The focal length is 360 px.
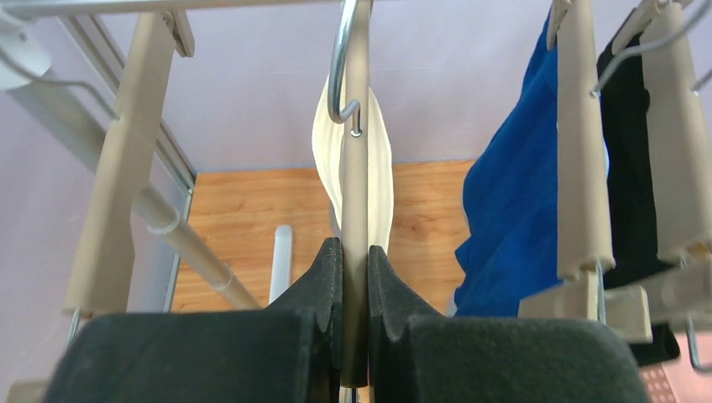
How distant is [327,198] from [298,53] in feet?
0.91

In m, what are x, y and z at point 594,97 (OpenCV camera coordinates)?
(0.122, -0.056, 0.188)

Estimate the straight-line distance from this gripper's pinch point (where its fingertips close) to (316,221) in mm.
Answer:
538

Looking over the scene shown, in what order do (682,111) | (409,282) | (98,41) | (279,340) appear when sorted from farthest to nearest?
1. (409,282)
2. (98,41)
3. (682,111)
4. (279,340)

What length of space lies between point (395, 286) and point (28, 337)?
464mm

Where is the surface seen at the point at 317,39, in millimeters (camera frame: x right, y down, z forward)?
(-63, -233, 510)

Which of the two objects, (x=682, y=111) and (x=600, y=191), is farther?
(x=682, y=111)

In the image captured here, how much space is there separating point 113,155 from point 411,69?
472 millimetres

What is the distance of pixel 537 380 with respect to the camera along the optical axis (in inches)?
1.21

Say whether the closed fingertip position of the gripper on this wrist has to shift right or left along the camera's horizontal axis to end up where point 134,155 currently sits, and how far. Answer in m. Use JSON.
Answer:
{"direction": "left", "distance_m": 0.116}

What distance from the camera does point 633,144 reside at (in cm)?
22.0

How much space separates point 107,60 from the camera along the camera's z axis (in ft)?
1.61

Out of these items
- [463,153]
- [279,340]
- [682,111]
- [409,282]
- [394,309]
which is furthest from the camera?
[463,153]

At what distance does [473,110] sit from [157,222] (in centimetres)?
55.3

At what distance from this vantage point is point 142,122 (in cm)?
18.9

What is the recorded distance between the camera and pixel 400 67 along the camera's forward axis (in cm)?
55.7

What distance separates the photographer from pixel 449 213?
694 mm

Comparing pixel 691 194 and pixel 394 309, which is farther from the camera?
pixel 691 194

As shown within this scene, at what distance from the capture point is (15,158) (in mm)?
370

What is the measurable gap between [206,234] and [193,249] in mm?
403

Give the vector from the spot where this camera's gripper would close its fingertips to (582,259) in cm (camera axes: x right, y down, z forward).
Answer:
(9.9, 0.5, 1.1)

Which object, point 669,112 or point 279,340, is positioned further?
point 669,112

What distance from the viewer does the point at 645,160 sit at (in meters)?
0.21

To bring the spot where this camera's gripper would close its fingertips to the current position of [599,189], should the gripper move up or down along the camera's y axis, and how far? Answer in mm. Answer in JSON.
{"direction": "up", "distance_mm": 26}

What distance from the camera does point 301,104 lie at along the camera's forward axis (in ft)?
1.99

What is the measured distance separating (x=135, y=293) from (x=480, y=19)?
644mm

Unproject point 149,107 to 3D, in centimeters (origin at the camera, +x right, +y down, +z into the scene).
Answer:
(-11.5, -5.2, 19.3)
